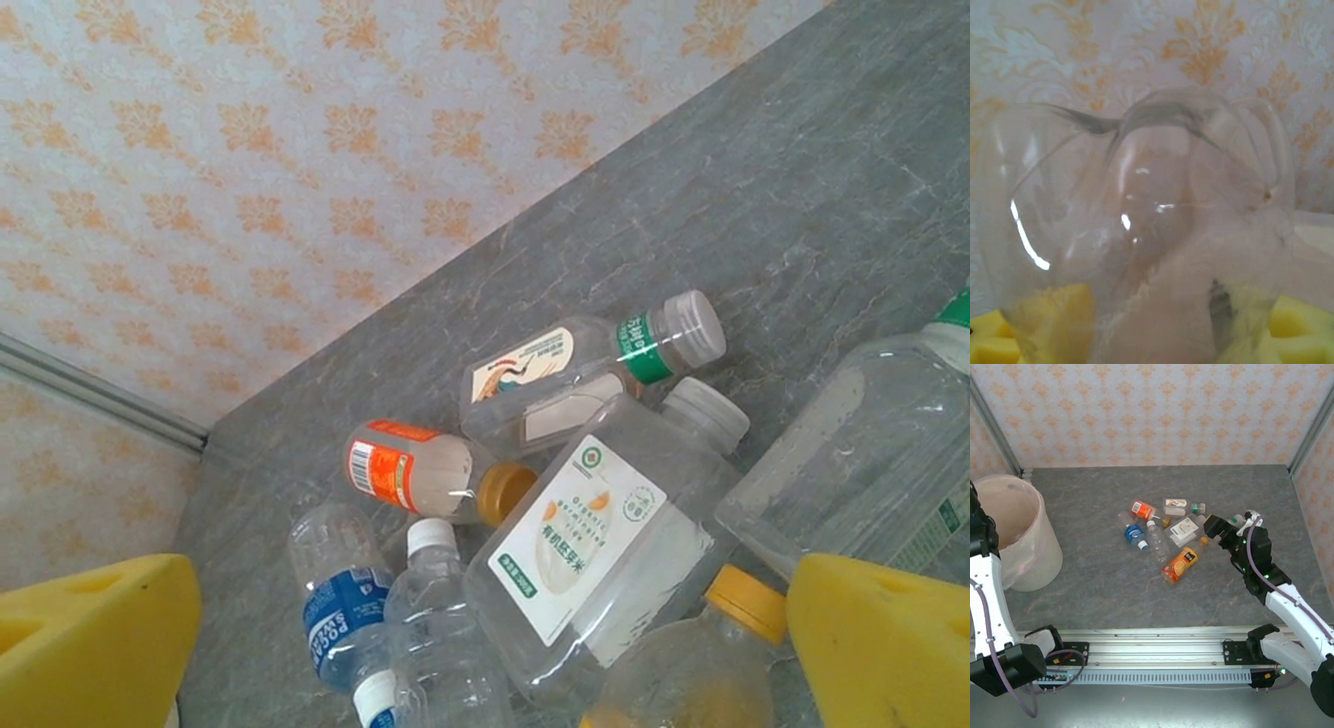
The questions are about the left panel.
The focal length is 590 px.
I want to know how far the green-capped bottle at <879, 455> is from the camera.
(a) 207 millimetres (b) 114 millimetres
a
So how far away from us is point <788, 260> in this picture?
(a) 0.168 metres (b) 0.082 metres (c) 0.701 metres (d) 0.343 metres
d
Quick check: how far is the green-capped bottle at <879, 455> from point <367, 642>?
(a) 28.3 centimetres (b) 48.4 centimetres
a
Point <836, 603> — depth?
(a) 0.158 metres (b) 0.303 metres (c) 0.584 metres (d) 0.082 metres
d
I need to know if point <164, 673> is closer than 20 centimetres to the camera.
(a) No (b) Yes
b
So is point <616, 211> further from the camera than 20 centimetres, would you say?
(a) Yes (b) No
a
